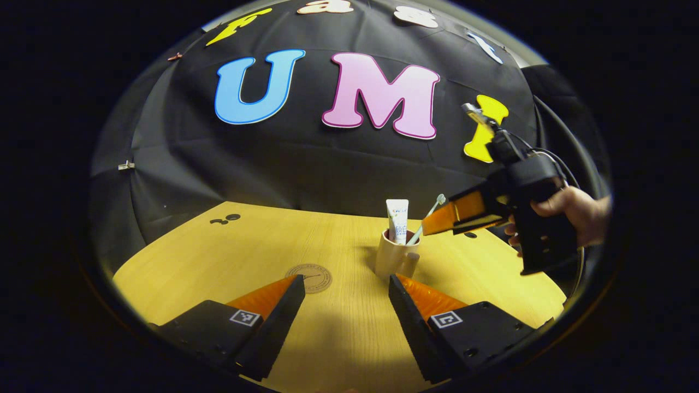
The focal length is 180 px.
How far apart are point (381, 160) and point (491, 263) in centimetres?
48.5

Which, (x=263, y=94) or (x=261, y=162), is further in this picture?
(x=261, y=162)

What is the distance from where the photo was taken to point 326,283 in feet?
0.94

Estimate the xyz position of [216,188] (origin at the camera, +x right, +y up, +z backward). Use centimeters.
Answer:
(-52.0, 6.1, -54.6)

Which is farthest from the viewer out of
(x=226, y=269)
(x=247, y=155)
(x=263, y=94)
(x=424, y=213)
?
(x=424, y=213)

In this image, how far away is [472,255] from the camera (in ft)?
1.22

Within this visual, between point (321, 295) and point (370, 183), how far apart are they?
42.0 centimetres

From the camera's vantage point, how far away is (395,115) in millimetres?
463

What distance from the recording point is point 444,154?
50.9 cm

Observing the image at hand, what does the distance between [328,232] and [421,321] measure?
1.357 ft

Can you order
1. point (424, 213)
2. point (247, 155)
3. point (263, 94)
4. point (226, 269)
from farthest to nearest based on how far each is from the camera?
point (424, 213)
point (247, 155)
point (263, 94)
point (226, 269)

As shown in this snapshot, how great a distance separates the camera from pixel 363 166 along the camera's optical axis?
1.783ft

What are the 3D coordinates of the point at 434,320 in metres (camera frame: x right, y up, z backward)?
(0.047, -0.073, -0.065)

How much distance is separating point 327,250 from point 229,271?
0.753ft

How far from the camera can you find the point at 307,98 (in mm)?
426

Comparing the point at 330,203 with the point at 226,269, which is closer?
the point at 226,269

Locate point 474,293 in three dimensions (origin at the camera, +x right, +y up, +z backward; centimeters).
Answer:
(24.5, -20.2, -22.7)

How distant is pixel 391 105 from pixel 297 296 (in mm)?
558

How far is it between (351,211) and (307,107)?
1.387 ft

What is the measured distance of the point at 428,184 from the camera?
57.2 centimetres

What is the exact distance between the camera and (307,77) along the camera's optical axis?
39.2 centimetres
